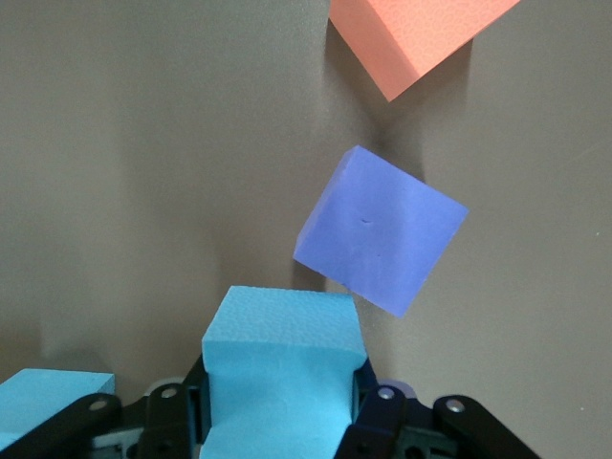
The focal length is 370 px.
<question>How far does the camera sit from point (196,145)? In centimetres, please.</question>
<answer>I'd say 22.2 centimetres.</answer>
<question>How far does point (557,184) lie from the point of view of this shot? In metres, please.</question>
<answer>It's about 0.226 metres away.</answer>
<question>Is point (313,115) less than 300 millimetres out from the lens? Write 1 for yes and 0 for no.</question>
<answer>1</answer>
